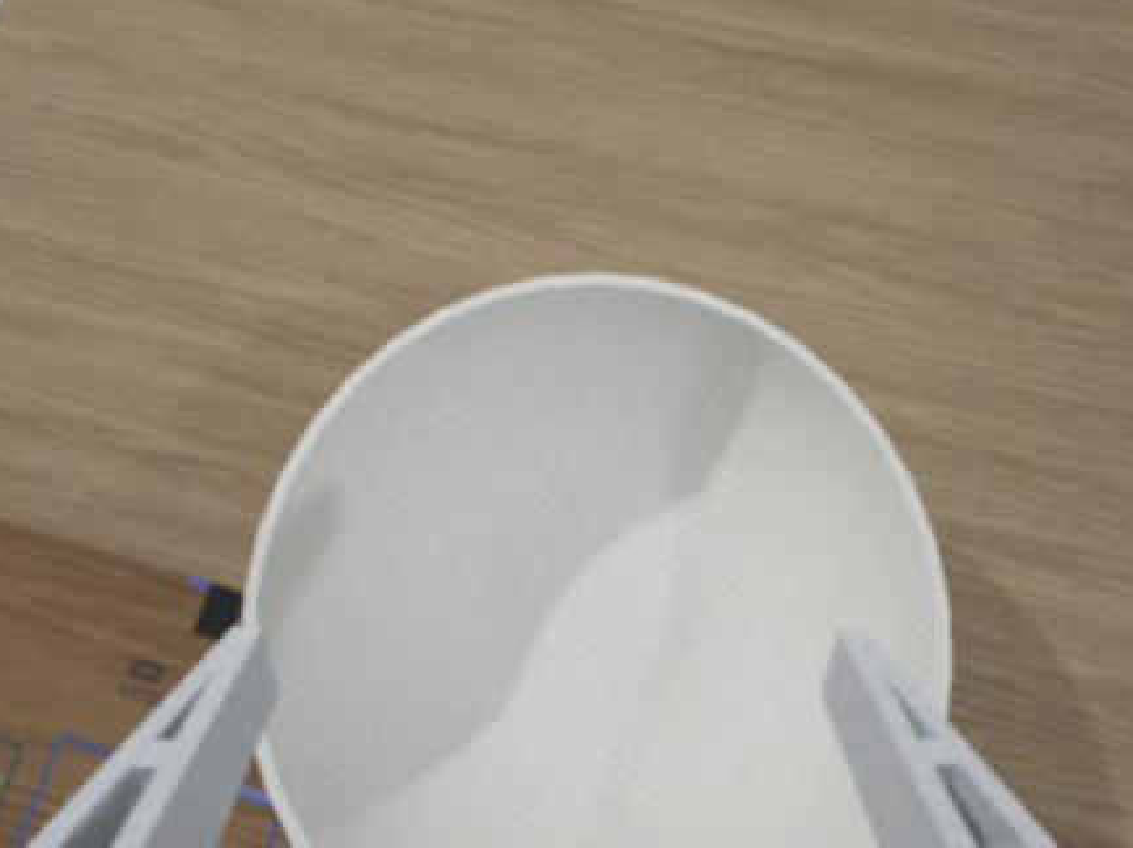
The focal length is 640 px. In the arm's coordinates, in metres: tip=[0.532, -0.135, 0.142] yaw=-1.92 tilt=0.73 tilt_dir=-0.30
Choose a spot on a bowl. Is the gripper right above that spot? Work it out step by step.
Bowl: at (584, 582)
Going straight down, the gripper lands at: (570, 597)
Error right in the picture ~ 0.005 m
Error up in the picture ~ 0.005 m
Picture right, in the arm's axes = (cos(yaw), sin(yaw)) = (cos(-1.92), sin(-1.92)) = (-0.342, -0.940)
Picture up, in the arm's axes = (-sin(yaw), cos(yaw)) = (0.940, -0.342)
Move = error right * picture right + error up * picture up = 0.005 * (-0.342, -0.940) + 0.005 * (0.940, -0.342) = (0.003, -0.006) m
Target = tip + move = (0.532, -0.135) + (0.003, -0.006) = (0.535, -0.141) m
Distance to move = sqrt(0.003**2 + (-0.006)**2) = 0.007 m
Lined up (within 0.02 m)? 0.007 < 0.02, so yes
